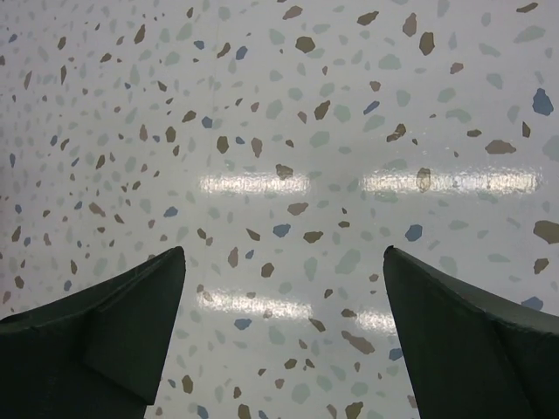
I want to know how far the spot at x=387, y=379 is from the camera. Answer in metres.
0.291
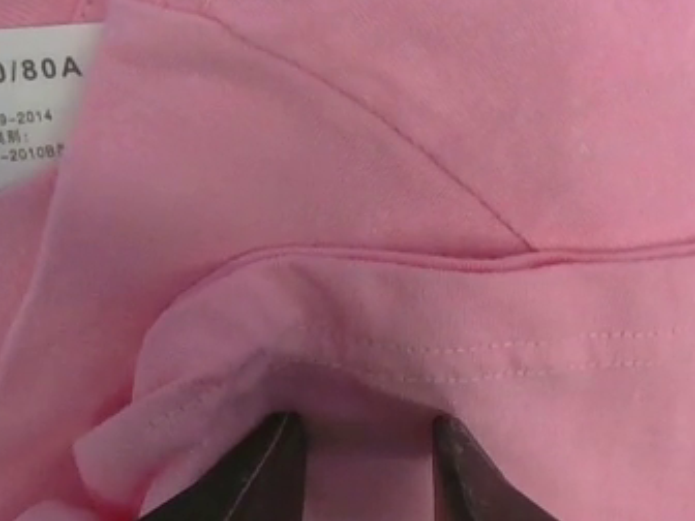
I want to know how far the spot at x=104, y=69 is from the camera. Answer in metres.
0.126
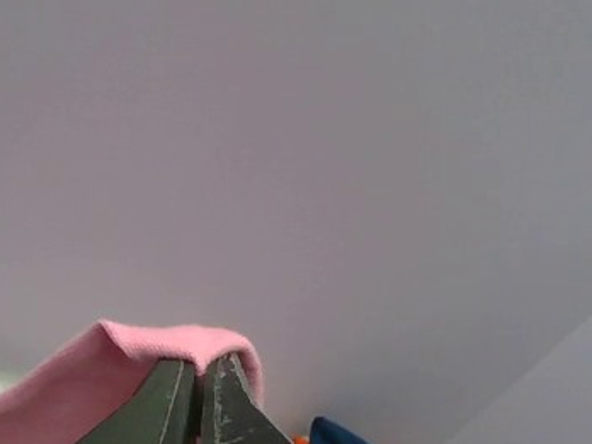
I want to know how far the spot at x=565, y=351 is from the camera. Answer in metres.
1.070
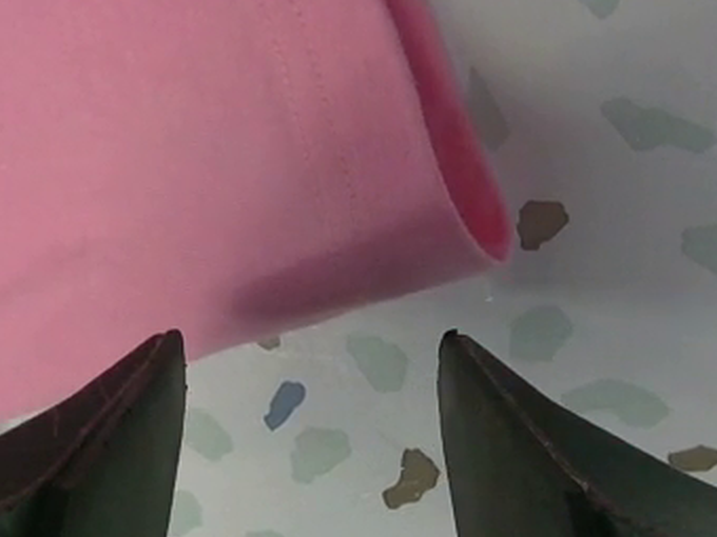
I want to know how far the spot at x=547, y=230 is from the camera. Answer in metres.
0.156
